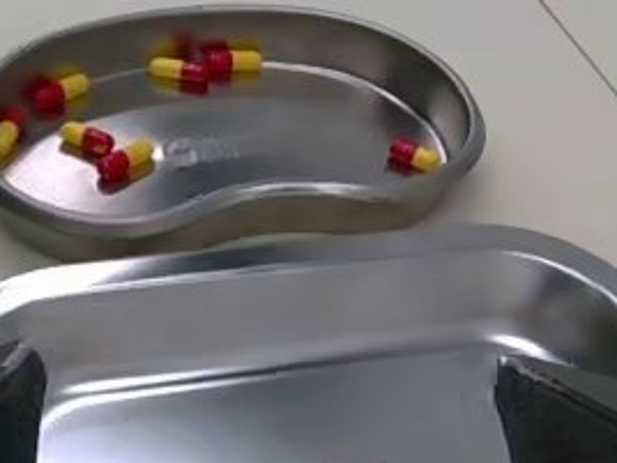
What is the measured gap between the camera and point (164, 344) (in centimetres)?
25.1

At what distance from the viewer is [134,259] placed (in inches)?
9.95

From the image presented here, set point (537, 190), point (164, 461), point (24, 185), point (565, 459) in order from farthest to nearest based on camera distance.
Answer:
point (537, 190) > point (24, 185) > point (164, 461) > point (565, 459)

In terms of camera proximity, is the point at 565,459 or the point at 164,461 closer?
the point at 565,459

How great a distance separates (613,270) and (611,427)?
0.207 meters

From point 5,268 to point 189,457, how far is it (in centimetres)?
8.8

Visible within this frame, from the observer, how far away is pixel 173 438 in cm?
23.9

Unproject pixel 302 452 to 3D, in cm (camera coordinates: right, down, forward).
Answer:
(-0.2, 6.0, 24.3)

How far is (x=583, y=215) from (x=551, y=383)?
0.249 meters

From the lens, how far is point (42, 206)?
0.868ft

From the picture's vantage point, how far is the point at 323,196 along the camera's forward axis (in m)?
0.287

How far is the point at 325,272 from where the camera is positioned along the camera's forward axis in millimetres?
263

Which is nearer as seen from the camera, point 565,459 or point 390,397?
point 565,459

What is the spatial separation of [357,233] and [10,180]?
11.7 cm

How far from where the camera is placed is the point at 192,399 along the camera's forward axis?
24.9cm

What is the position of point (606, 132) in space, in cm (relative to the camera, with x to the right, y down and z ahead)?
(11.5, -3.7, 37.1)

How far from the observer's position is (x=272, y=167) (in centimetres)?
32.5

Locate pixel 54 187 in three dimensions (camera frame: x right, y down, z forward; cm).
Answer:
(-8.6, -1.5, 29.9)

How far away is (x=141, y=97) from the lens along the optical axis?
34.6cm

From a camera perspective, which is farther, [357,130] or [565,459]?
[357,130]

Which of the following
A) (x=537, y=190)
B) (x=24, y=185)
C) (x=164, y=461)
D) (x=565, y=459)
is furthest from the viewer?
(x=537, y=190)

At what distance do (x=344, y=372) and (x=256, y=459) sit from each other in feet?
0.133

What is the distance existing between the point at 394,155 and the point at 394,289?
7.6cm
